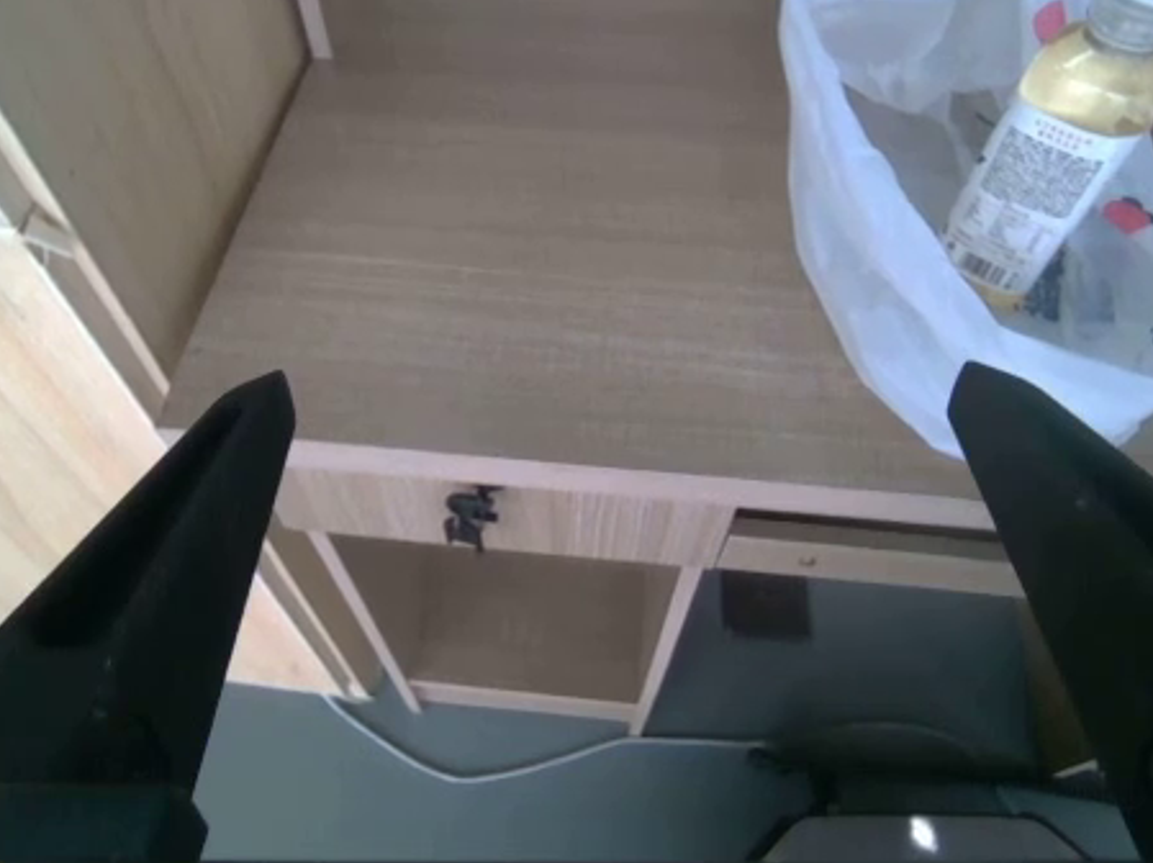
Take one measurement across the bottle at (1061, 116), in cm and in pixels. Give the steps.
True span ~ 5.9 cm
Edges: (1020, 86), (1121, 161)
Apparent span = sqrt((1121 - 1020)**2 + (161 - 86)**2) = 126 px
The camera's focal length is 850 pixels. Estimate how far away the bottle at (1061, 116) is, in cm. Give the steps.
Distance from the camera = focal length * true span / apparent span = 850 * 5.9 / 126 = 39.8 cm
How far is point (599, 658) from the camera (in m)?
0.990
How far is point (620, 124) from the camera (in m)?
0.590
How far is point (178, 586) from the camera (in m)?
0.091
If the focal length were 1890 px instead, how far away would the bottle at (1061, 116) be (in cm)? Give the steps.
Distance from the camera = focal length * true span / apparent span = 1890 * 5.9 / 126 = 88.5 cm
